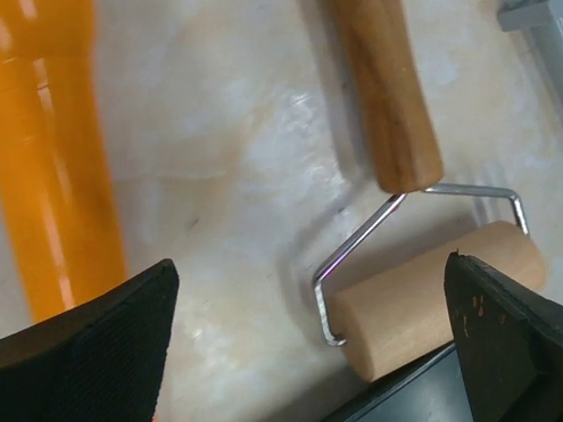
[request] whats closer to the camera the point at (482, 170) or the point at (374, 167)
[reply] Should be the point at (374, 167).
[request] Estimate how far from the lens the point at (487, 362) is. Measure in cm.
[reply] It's 11.3 cm away.
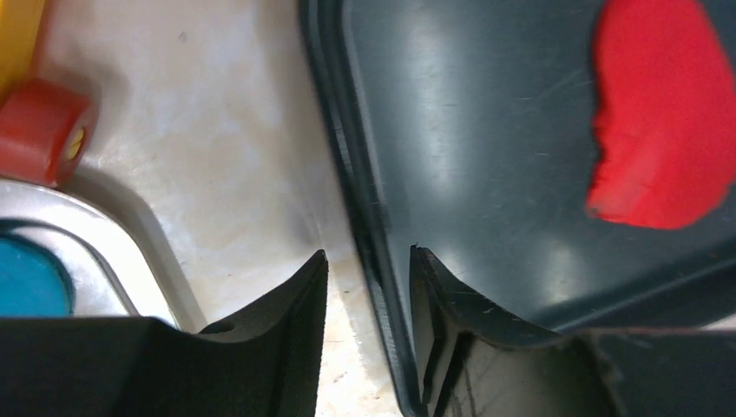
[request] Estimate how far from the lens the point at (367, 62) is. Measure in cm.
[reply] It's 13.0 cm away.
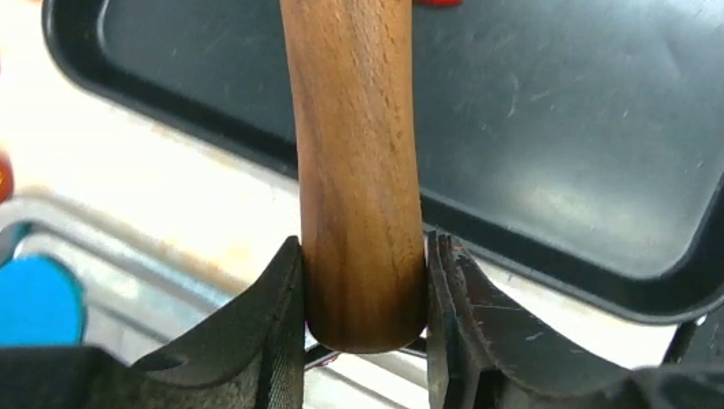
[request] Estimate how far from the lens the point at (362, 158) is. Measure in cm.
[reply] It's 11.9 cm away.
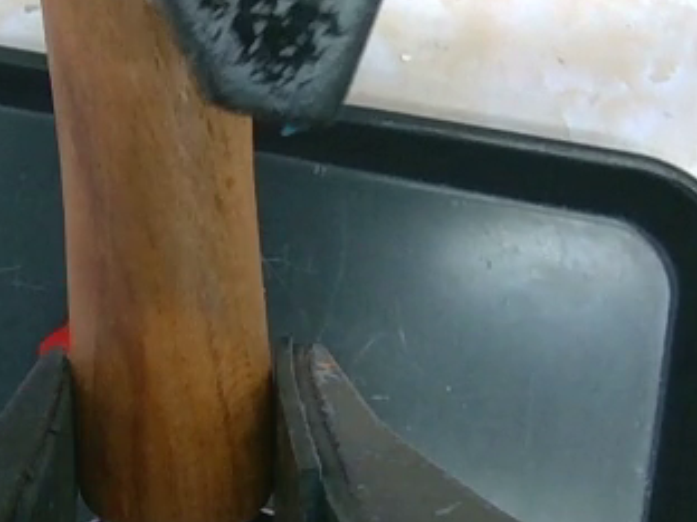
[request] Estimate how far from the lens the point at (669, 34) is. Measure in cm.
[reply] It's 35.6 cm away.
